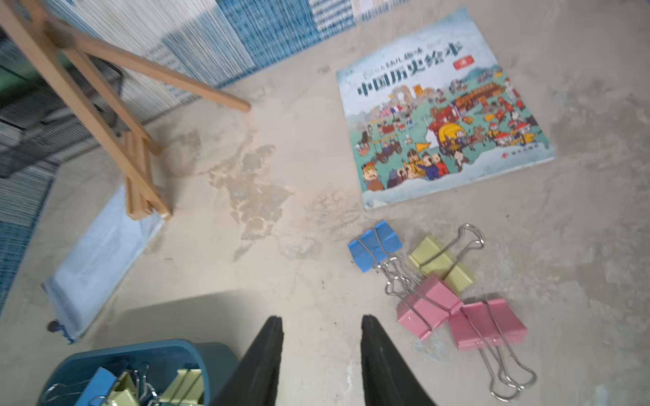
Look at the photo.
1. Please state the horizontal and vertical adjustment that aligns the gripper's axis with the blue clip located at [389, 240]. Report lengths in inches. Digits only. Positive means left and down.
[-2.7, 2.0]
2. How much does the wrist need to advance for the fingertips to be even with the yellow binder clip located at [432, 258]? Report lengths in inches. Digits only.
4.4
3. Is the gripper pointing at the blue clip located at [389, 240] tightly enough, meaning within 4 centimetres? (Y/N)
N
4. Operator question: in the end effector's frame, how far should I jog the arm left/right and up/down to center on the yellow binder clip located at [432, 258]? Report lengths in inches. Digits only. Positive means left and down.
[-4.2, 2.3]
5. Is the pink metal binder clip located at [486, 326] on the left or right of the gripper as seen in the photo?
right
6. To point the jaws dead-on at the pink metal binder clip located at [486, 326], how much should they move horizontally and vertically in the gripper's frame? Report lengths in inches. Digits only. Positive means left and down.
[-5.3, 3.3]
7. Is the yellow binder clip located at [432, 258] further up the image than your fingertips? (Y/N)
Y
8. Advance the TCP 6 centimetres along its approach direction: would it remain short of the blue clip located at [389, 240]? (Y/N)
Y
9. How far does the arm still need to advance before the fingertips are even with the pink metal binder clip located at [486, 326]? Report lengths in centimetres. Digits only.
6.4
